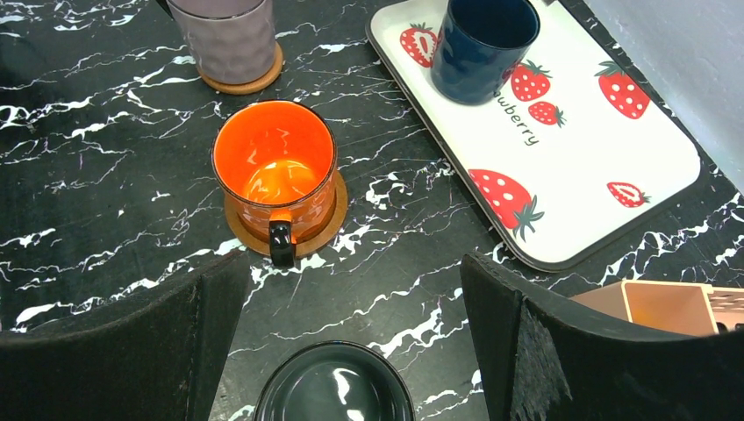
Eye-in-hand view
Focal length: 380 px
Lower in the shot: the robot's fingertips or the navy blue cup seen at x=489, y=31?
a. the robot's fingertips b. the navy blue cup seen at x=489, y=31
a
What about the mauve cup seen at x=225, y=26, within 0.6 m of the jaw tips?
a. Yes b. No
a
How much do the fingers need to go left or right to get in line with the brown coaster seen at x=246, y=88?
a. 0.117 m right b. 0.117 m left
b
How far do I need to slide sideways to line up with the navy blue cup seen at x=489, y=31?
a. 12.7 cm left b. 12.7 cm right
b
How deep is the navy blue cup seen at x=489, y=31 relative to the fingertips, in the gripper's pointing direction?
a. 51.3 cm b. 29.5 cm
b
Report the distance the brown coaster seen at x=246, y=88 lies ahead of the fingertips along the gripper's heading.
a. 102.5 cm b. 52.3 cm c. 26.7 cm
c
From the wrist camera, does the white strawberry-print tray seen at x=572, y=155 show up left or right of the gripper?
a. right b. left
a
